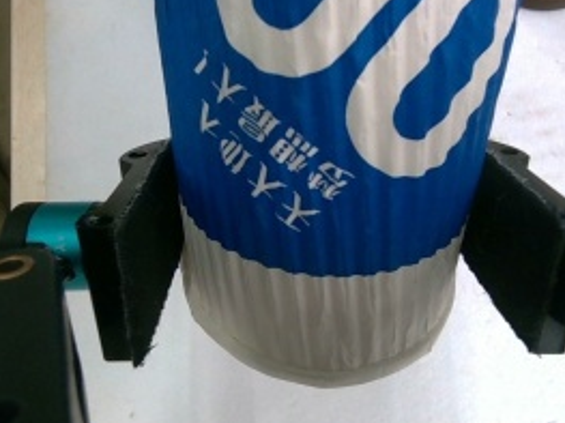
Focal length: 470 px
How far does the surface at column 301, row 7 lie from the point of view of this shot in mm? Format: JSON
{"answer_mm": 62}

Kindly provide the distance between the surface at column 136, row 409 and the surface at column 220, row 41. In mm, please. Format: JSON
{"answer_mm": 153}

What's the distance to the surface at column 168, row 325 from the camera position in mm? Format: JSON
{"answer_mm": 185}

